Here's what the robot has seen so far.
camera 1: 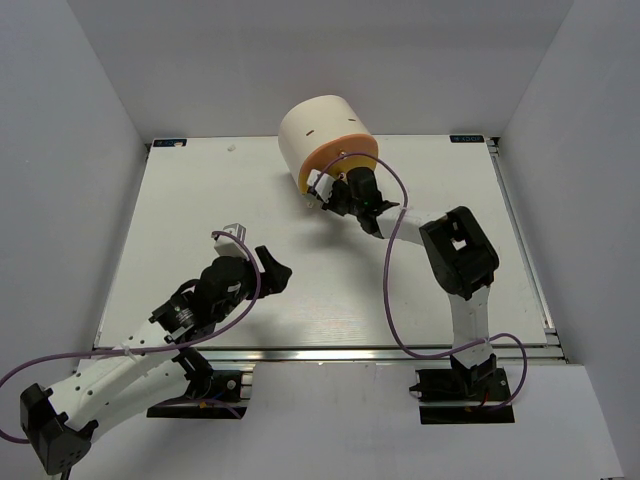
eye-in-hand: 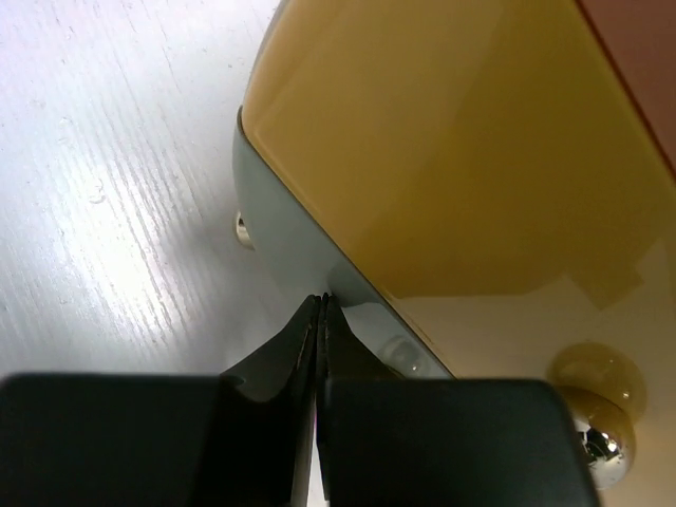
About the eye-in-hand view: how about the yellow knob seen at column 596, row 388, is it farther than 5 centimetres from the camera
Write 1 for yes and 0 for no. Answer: 1
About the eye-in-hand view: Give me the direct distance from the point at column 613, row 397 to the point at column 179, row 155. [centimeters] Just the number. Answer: 18.8
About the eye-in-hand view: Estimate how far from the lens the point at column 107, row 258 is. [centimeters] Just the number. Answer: 17.3
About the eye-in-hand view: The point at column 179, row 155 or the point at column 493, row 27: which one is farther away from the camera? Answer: point at column 179, row 155
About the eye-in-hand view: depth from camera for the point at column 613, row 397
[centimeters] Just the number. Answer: 8.8
